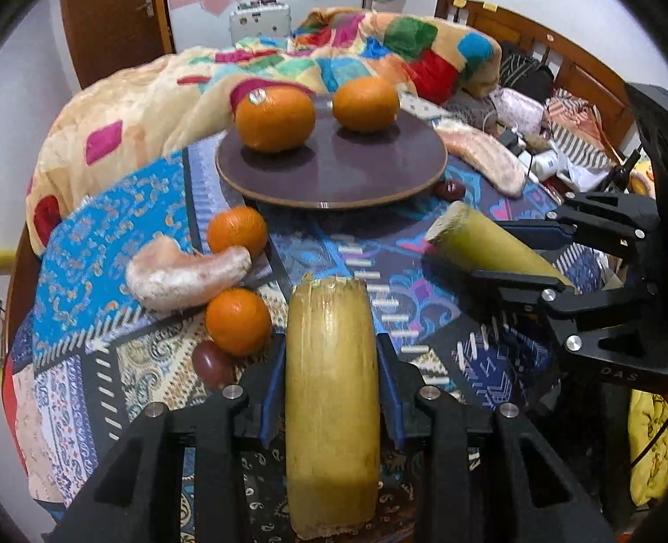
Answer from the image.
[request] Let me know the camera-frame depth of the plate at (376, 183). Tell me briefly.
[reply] Depth: 19.1 centimetres.
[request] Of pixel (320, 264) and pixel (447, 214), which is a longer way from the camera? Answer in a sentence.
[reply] Pixel (320, 264), it's more distant.
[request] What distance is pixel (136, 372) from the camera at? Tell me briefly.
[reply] 12.0 centimetres, roughly.
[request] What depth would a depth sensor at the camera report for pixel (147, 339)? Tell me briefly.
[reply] Close to 13.2 centimetres.
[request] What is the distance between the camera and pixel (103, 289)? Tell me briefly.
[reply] About 14.9 centimetres from the camera.
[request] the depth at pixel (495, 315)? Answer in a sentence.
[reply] The depth is 14.2 centimetres.
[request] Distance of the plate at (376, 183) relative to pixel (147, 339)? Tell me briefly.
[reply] 18.9 centimetres or so.
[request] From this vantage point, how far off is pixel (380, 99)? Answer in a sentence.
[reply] It's 20.4 centimetres away.
